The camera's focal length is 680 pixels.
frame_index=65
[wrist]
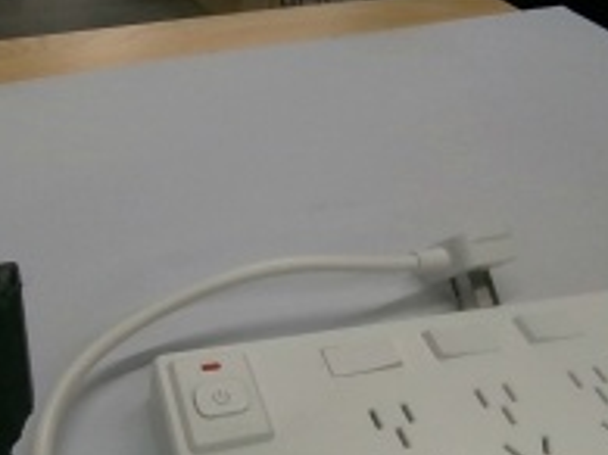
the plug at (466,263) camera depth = 305 mm.
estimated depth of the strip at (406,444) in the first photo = 232 mm.
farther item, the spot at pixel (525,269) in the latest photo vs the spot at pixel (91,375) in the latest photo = The spot at pixel (525,269) in the latest photo.
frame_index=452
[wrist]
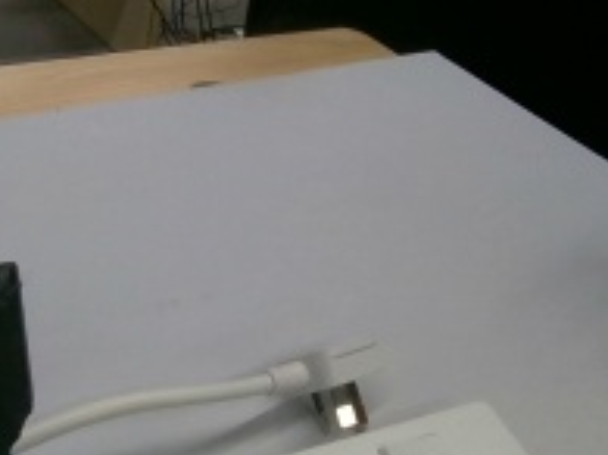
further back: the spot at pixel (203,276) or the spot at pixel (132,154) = The spot at pixel (132,154).
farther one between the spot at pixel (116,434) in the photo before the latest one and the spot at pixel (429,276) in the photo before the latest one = The spot at pixel (429,276) in the photo before the latest one.
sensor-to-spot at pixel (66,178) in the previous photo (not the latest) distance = 344 mm.
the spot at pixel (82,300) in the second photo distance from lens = 302 mm.
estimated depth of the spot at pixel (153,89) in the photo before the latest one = 429 mm.
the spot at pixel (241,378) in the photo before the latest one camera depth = 235 mm.
